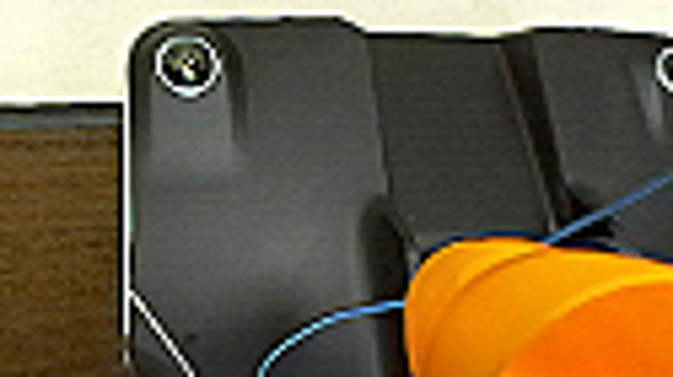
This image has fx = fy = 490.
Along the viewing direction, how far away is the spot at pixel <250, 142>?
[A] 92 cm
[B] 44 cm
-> B
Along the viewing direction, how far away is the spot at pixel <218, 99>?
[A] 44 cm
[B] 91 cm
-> A
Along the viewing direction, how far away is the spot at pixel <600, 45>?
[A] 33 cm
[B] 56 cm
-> B
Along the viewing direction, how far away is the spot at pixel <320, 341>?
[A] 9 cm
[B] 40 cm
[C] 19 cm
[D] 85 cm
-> B
